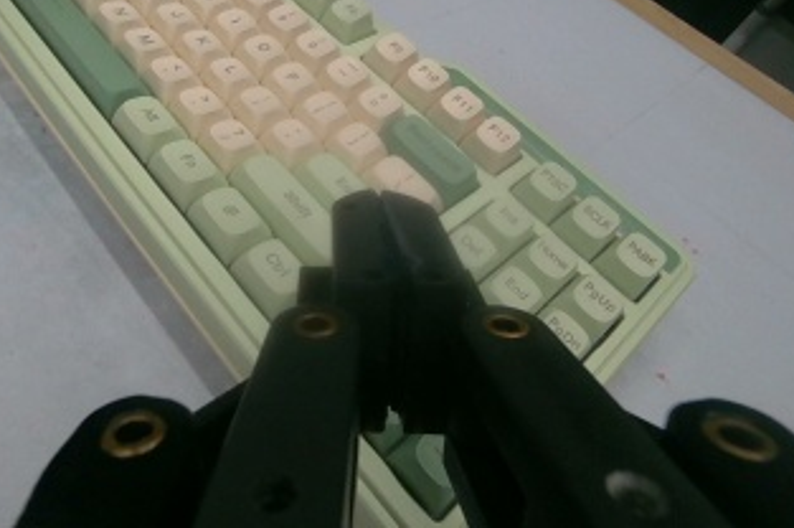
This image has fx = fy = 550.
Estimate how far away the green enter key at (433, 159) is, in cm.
20.2
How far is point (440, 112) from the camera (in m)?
0.212
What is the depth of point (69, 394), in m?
0.152
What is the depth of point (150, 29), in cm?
21.8
